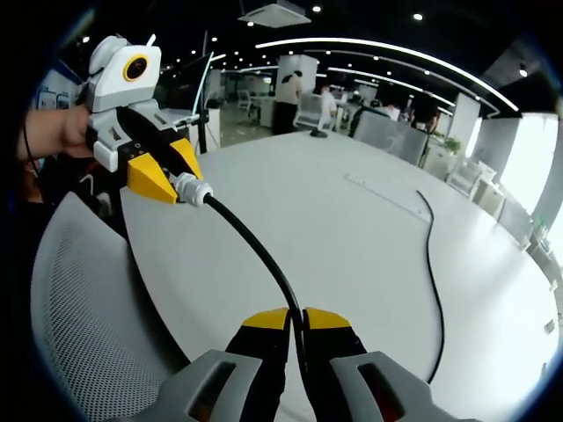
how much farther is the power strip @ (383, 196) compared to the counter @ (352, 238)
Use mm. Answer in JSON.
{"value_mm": 155}

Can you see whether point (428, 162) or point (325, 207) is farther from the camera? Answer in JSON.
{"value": "point (428, 162)"}

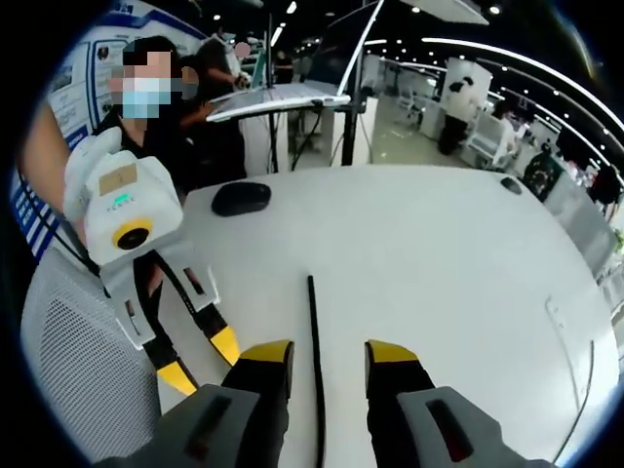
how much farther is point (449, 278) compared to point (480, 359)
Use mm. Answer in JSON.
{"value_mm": 80}

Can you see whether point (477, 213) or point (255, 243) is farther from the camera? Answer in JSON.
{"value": "point (477, 213)"}

